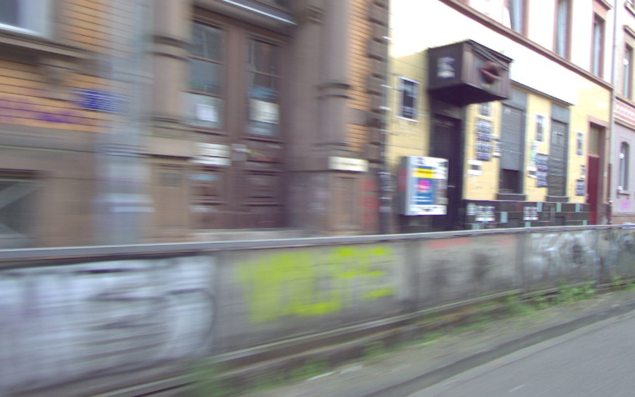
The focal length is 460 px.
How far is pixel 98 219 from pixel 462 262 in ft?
12.9

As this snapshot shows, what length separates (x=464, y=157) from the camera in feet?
31.8

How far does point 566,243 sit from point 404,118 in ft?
11.8

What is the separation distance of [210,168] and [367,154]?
2.64 m

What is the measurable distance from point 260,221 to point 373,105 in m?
2.72

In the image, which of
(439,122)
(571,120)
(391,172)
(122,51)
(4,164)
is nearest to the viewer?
(122,51)

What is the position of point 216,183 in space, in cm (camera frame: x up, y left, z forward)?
(21, 143, 674)

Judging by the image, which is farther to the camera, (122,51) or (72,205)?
(72,205)

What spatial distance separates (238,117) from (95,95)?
208 centimetres

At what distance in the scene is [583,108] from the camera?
1359 centimetres

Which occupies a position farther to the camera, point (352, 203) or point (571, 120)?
point (571, 120)

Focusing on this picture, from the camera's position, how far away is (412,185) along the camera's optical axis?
7970 mm

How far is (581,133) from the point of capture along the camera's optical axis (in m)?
13.3

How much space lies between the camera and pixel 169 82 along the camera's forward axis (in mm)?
5340

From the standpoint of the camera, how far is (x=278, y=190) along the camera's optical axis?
292 inches

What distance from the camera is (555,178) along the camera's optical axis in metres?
12.6

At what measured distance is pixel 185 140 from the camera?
645 cm

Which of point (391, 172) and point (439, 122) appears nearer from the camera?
point (391, 172)

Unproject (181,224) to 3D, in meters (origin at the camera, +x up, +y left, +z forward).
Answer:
(-0.35, 1.83, 6.45)

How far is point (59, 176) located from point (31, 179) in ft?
0.80

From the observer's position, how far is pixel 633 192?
16654mm

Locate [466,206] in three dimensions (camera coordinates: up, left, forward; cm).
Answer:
(-16, -325, 977)

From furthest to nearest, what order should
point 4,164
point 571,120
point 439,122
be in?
1. point 571,120
2. point 439,122
3. point 4,164
